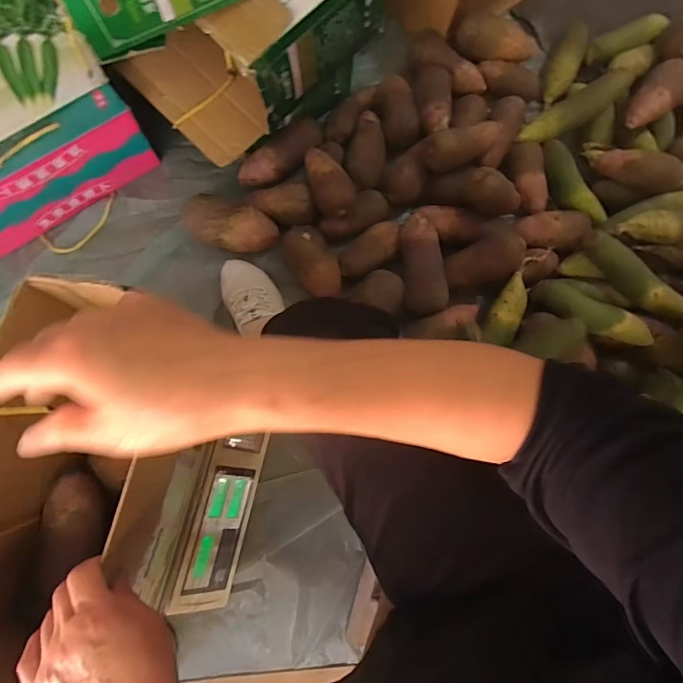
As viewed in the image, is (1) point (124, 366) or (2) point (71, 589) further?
(2) point (71, 589)

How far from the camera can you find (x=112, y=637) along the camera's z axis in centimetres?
27.8

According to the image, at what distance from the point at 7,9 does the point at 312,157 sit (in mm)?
424

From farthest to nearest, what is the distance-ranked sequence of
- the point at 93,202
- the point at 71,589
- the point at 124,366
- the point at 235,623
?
the point at 93,202 > the point at 235,623 > the point at 71,589 > the point at 124,366

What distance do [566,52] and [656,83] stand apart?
0.187 m

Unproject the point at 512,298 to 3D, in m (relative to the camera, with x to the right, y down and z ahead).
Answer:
(0.294, -0.074, 0.713)

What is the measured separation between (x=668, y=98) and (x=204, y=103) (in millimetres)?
855

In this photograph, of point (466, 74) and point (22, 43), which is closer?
point (22, 43)

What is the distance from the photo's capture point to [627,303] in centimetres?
73.7

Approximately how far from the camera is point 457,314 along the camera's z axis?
2.296ft

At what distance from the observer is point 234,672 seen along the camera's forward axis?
0.637 m

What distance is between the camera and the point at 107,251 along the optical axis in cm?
75.0

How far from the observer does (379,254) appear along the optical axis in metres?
0.743

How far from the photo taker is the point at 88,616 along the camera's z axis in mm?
285

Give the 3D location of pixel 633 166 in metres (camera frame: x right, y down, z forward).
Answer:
(0.528, -0.317, 0.748)

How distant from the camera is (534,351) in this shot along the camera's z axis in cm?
72.4

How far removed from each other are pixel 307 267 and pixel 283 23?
334mm

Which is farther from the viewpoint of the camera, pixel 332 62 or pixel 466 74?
pixel 466 74

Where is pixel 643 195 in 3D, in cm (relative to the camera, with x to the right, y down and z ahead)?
(55.4, -26.8, 75.9)

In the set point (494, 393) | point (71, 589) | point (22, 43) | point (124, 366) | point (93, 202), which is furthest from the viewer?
point (93, 202)

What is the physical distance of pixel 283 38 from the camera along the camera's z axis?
0.550m

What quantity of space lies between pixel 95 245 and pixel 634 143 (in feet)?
3.449

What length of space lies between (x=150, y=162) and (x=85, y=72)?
0.168 metres
